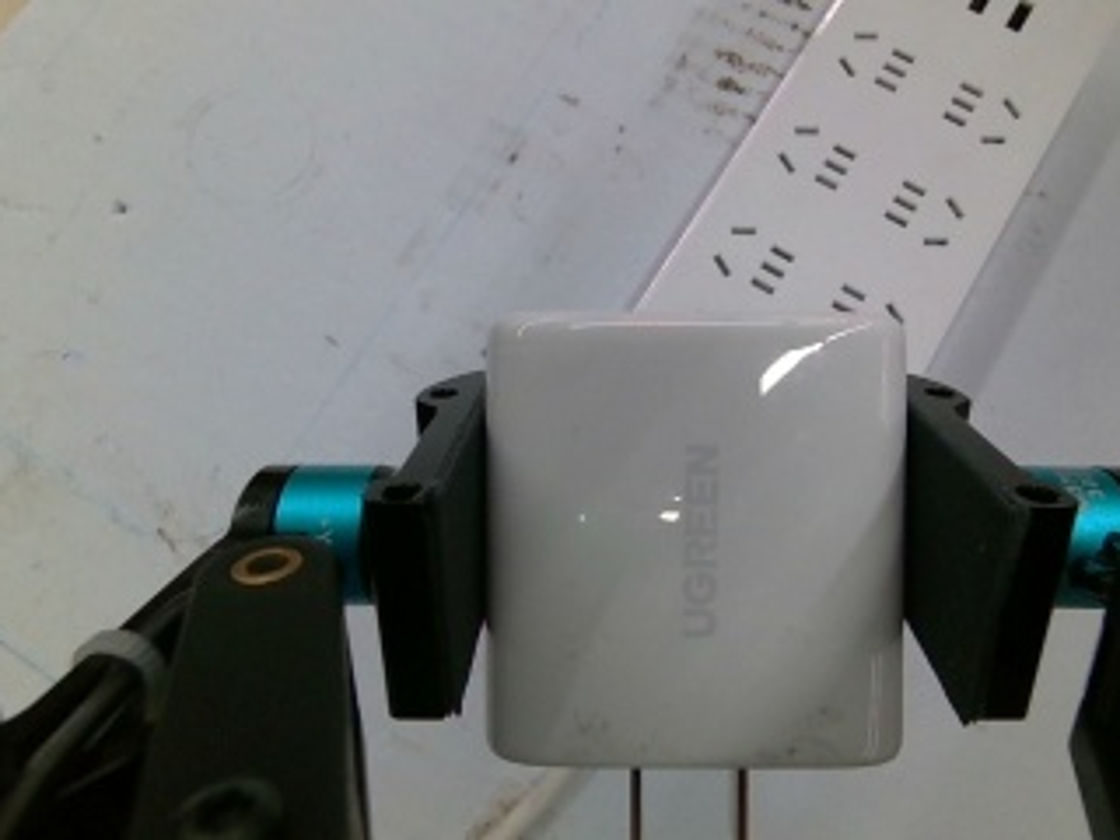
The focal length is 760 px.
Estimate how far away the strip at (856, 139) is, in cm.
24.6
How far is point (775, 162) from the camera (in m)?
0.247
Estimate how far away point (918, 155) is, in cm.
24.6
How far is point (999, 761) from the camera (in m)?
0.232
